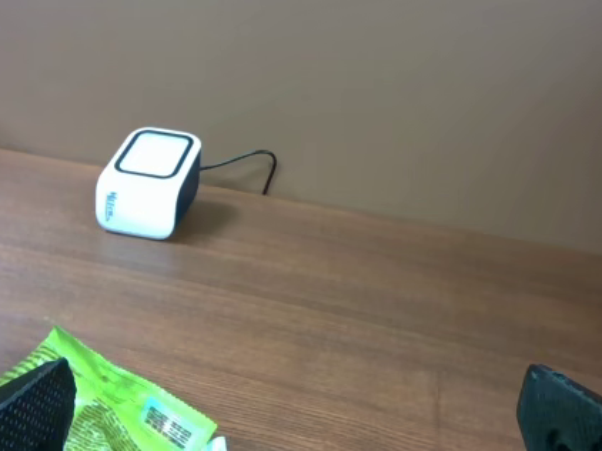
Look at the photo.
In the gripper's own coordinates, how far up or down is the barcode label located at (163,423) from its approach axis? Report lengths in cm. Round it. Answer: It's 15 centimetres down.
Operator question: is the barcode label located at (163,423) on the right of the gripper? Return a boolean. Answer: false
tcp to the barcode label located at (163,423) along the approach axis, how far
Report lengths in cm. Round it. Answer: Looks like 12 centimetres.
